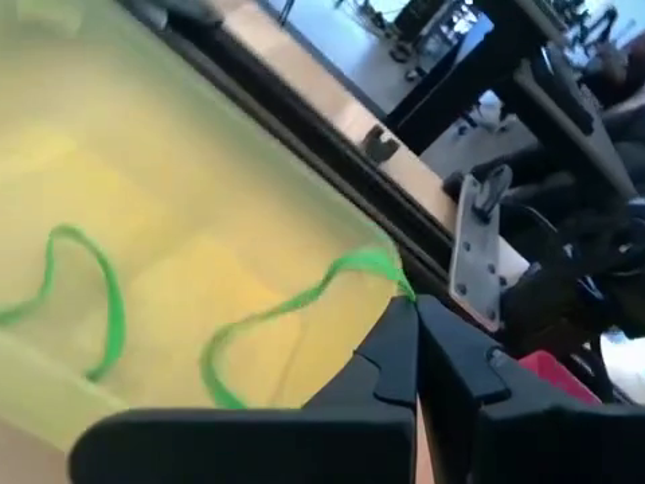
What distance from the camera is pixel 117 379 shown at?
0.170m

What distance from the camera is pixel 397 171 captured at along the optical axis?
389 mm

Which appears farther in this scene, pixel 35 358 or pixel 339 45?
pixel 339 45

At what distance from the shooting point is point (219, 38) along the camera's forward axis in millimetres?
309

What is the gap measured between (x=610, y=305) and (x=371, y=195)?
18.1cm

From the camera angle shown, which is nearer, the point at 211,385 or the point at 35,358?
the point at 35,358

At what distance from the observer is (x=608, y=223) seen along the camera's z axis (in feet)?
0.862

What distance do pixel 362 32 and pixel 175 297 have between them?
10.966 ft

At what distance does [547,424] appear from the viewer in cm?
3.7

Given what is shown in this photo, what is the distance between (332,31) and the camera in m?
2.820

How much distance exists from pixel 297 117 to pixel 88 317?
0.648 ft

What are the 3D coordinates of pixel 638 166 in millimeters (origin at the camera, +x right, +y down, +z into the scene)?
(777, -188, 988)

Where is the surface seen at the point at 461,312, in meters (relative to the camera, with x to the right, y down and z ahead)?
(0.098, 0.049, 0.297)

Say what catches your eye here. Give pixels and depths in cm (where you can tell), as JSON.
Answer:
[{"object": "yellow basket", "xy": [190, 148], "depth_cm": 26.0}, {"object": "green rubber band", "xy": [288, 308]}]

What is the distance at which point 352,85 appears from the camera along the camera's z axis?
8.374 ft

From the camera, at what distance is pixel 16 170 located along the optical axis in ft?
0.635

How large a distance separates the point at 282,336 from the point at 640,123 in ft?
4.283

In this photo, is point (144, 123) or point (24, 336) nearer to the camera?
point (24, 336)
